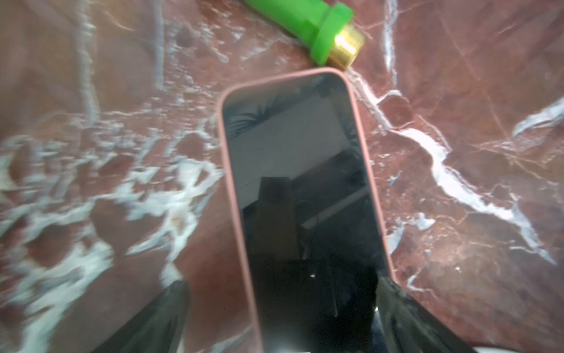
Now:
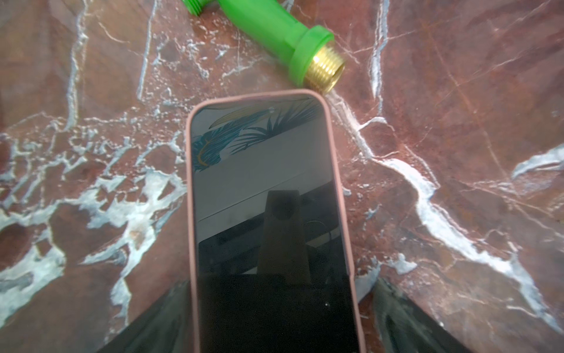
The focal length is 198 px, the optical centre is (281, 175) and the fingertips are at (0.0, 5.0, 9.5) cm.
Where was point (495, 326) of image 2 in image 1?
[501, 265]
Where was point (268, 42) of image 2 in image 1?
[288, 22]
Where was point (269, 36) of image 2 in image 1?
[289, 15]
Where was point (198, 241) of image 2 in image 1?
[242, 220]
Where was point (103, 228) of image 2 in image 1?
[144, 219]
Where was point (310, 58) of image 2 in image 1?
[334, 37]
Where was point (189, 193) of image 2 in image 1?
[227, 176]
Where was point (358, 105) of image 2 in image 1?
[374, 80]
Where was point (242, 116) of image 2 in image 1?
[269, 98]
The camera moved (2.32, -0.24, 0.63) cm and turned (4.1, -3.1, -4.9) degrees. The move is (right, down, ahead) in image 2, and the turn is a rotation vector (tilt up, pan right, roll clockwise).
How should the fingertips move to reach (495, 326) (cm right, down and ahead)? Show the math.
Match in image 1: (501, 265)
Lens distortion: small
Without the rotation = (501, 265) rotated by (-4.1, 3.1, 4.9) degrees = (526, 311)
Disparity in x = 526 - 495 = 31 px
Pixels from centre = 526 - 281 = 245 px
Depth = (focal length * move right - pixels from centre * move ahead) / disparity = (198 * 2.32 - 245 * 0.63) / 31 = (459.36 - 154.35) / 31 = 305.01 / 31 = 9.8 cm
Right of the camera ~ 10.7 cm
Down from the camera ~ 7.1 cm
From the fingertips = (right, down, depth) - fingertips = (10.7, 7.1, 9.8) - (0.0, 5.0, 9.5) = (10.7, 2.1, 0.3) cm
Between the fingers? no
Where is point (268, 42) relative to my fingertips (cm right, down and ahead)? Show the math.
Match in image 1: (288, 22)
Lens distortion: small
Without the rotation = (288, 22) rotated by (-4.1, 3.1, 4.9) degrees = (310, 44)
Disparity in x = 310 - 268 = 42 px
Pixels from centre = 310 - 281 = 29 px
Depth = (focal length * move right - pixels from centre * move ahead) / disparity = (198 * 2.32 - 29 * 0.63) / 42 = (459.36 - 18.27) / 42 = 441.09 / 42 = 10.5 cm
Right of the camera ~ -0.7 cm
Down from the camera ~ -6.6 cm
From the fingertips = (right, down, depth) - fingertips = (-0.7, -6.6, 10.5) - (0.0, 5.0, 9.5) = (-0.7, -11.6, 1.0) cm
Between the fingers? no
